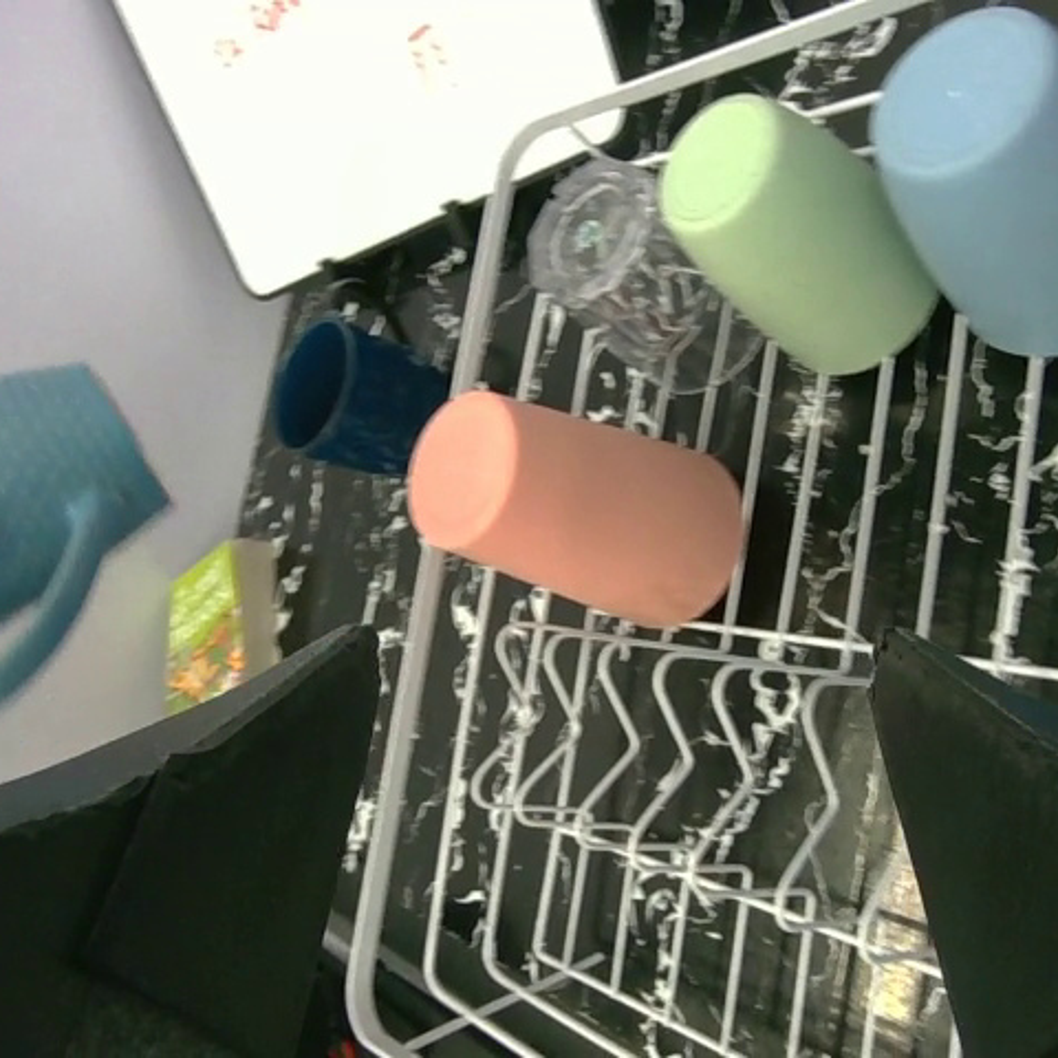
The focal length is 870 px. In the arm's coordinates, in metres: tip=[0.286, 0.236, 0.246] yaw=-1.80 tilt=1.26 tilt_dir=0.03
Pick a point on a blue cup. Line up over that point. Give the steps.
Blue cup: at (1039, 208)
Spot straight below the gripper: (1021, 725)
Error right in the image ≈ 0.056 m
Error up in the image ≈ 0.136 m
Image right, in the arm's axes = (cos(yaw), sin(yaw)) = (cos(-1.80), sin(-1.80)) = (-0.227, -0.974)
Image up, in the arm's axes = (-sin(yaw), cos(yaw)) = (0.974, -0.227)
Move = error right * image right + error up * image up = 0.056 * (-0.227, -0.974) + 0.136 * (0.974, -0.227) = (0.120, -0.085) m
New position = tip + move = (0.286, 0.236) + (0.120, -0.085) = (0.406, 0.151) m
Length of the move = sqrt(0.120^2 + (-0.085)^2) = 0.147 m
Lined up already (within 0.02 m)? 0.147 >= 0.02, so no
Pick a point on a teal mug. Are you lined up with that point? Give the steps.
Teal mug: at (29, 461)
Spot straight below the gripper: (1021, 725)
Error right in the image ≈ -0.198 m
Error up in the image ≈ 0.075 m
Image right, in the arm's axes = (cos(yaw), sin(yaw)) = (cos(-1.80), sin(-1.80)) = (-0.227, -0.974)
Image up, in the arm's axes = (-sin(yaw), cos(yaw)) = (0.974, -0.227)
Move = error right * image right + error up * image up = -0.198 * (-0.227, -0.974) + 0.075 * (0.974, -0.227) = (0.118, 0.176) m
New position = tip + move = (0.286, 0.236) + (0.118, 0.176) = (0.404, 0.412) m
Length of the move = sqrt(0.118^2 + 0.176^2) = 0.212 m
Lined up (within 0.02 m)? 0.212 >= 0.02, so no
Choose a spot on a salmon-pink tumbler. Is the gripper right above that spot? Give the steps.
Salmon-pink tumbler: at (616, 519)
Spot straight below the gripper: (1021, 725)
Error right in the image ≈ -0.108 m
Error up in the image ≈ 0.079 m
Image right, in the arm's axes = (cos(yaw), sin(yaw)) = (cos(-1.80), sin(-1.80)) = (-0.227, -0.974)
Image up, in the arm's axes = (-sin(yaw), cos(yaw)) = (0.974, -0.227)
Move = error right * image right + error up * image up = -0.108 * (-0.227, -0.974) + 0.079 * (0.974, -0.227) = (0.101, 0.087) m
New position = tip + move = (0.286, 0.236) + (0.101, 0.087) = (0.387, 0.323) m
Length of the move = sqrt(0.101^2 + 0.087^2) = 0.133 m
Lined up (within 0.02 m)? 0.133 >= 0.02, so no
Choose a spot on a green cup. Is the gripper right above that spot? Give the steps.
Green cup: at (783, 214)
Spot straight below the gripper: (1021, 725)
Error right in the image ≈ -0.020 m
Error up in the image ≈ 0.164 m
Image right, in the arm's axes = (cos(yaw), sin(yaw)) = (cos(-1.80), sin(-1.80)) = (-0.227, -0.974)
Image up, in the arm's axes = (-sin(yaw), cos(yaw)) = (0.974, -0.227)
Move = error right * image right + error up * image up = -0.020 * (-0.227, -0.974) + 0.164 * (0.974, -0.227) = (0.164, -0.018) m
New position = tip + move = (0.286, 0.236) + (0.164, -0.018) = (0.450, 0.218) m
Length of the move = sqrt(0.164^2 + (-0.018)^2) = 0.165 m
Lined up (within 0.02 m)? 0.165 >= 0.02, so no
